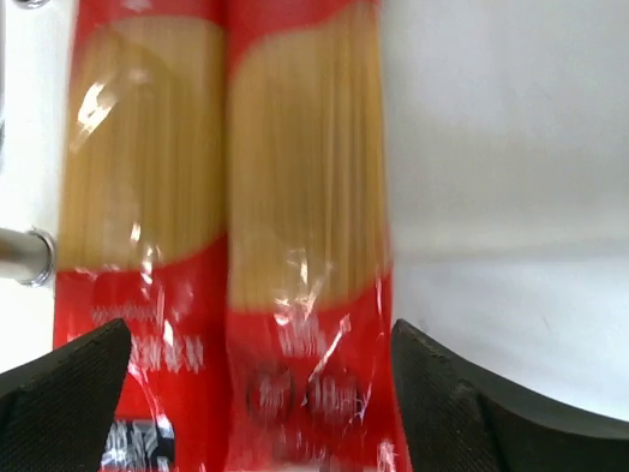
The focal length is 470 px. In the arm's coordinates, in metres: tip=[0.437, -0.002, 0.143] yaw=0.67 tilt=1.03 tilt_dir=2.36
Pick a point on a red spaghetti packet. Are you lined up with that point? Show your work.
Red spaghetti packet: pixel (312, 377)
Spot straight below the gripper: (279, 328)
Offset right in the image ≈ 0.013 m
Offset up in the image ≈ -0.018 m
Image right, in the arm's axes = (cos(yaw), sin(yaw)) = (cos(0.67), sin(0.67)) = (0.784, 0.621)
Image up, in the arm's axes = (-sin(yaw), cos(yaw)) = (-0.621, 0.784)
Move = offset right * image right + offset up * image up = 0.013 * (0.784, 0.621) + (-0.018) * (-0.621, 0.784) = (0.021, -0.006) m
Target = tip + move = (0.437, -0.002) + (0.021, -0.006) = (0.458, -0.008) m
Distance to move = sqrt(0.021^2 + (-0.006)^2) = 0.022 m
Lined up (within 0.02 m)? 0.022 >= 0.02, so no
